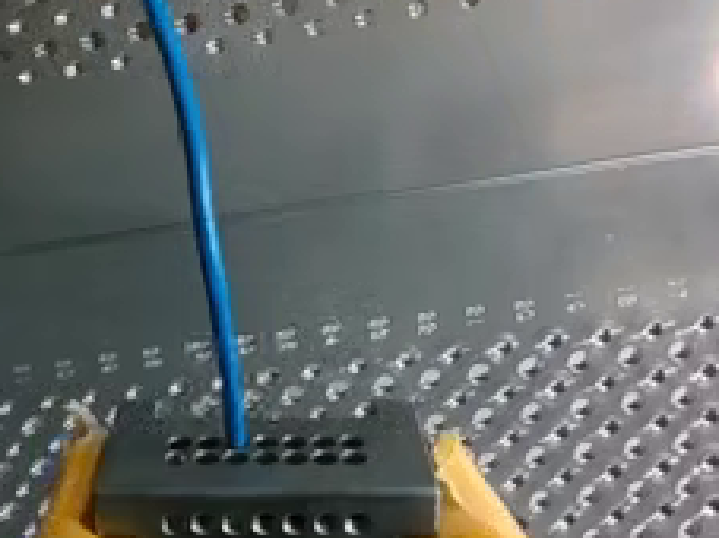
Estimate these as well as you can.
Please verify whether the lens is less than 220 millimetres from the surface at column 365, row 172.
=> No
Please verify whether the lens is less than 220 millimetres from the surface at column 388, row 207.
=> No
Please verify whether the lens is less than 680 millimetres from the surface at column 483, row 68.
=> Yes
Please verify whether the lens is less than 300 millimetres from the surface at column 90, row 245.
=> No
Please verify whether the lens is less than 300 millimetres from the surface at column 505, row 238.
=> No
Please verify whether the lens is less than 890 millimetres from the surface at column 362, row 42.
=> Yes
